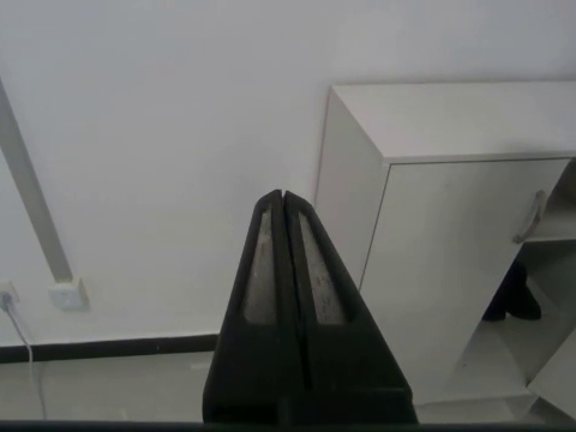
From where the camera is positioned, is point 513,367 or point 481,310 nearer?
point 481,310

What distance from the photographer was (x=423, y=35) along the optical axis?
1.996 feet

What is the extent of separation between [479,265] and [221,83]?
0.45m

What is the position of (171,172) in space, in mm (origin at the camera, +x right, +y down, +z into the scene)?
(-200, -75, 662)

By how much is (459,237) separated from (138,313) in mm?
675

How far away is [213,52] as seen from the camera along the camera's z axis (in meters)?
0.56

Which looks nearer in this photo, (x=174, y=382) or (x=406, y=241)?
(x=406, y=241)

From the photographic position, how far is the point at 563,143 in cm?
48.1

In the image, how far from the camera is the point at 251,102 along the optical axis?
0.62 metres

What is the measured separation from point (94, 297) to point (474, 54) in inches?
32.80

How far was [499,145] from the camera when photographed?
1.519ft

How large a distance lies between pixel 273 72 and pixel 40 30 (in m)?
0.32

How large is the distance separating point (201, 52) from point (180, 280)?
464mm

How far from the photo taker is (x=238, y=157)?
0.67 m

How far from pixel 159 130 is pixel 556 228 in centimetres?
64.9

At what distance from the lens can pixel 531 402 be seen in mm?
925

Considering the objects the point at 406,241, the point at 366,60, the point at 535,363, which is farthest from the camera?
the point at 535,363

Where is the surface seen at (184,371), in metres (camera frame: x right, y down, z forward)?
(-0.248, 0.372, 0.922)

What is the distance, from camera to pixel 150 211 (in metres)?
0.70

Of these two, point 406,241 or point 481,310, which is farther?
point 481,310

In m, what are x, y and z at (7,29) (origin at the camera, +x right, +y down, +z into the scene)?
(-0.372, -0.248, 0.494)

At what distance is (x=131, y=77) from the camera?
55.9 cm

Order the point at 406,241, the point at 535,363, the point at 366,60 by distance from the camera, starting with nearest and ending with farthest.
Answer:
the point at 406,241 → the point at 366,60 → the point at 535,363
